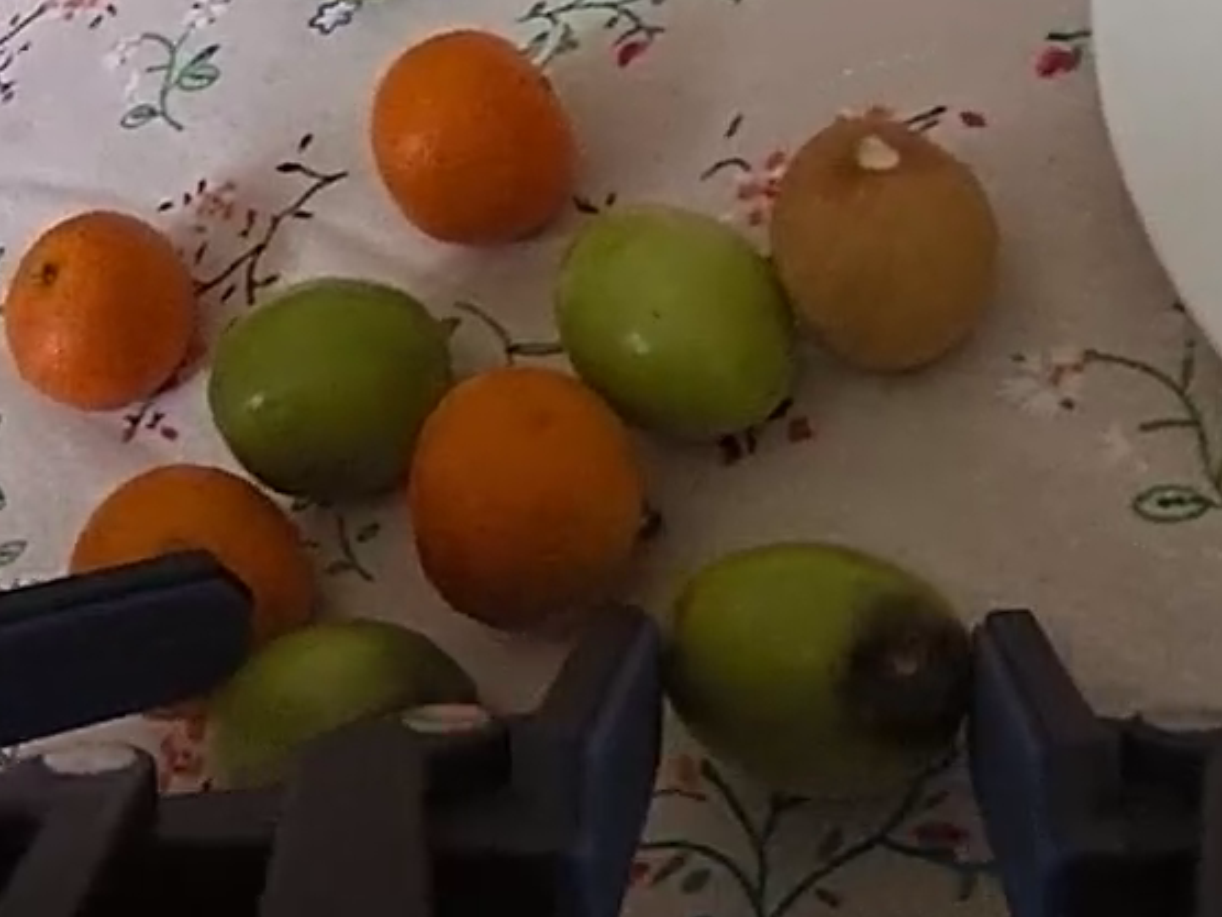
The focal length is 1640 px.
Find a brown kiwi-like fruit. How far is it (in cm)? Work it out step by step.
Location: (884, 238)
Opposite edges: (793, 156), (970, 333)
Size in pixels = sqrt((970 - 793)^2 + (333 - 156)^2) = 250 px
Physical size: about 3.1 cm
Distance = focal length * physical size / size in pixels = 1640 * 3.1 / 250 = 20.3 cm
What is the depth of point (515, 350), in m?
0.231
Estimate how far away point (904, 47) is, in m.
0.243
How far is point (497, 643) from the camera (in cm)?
20.3
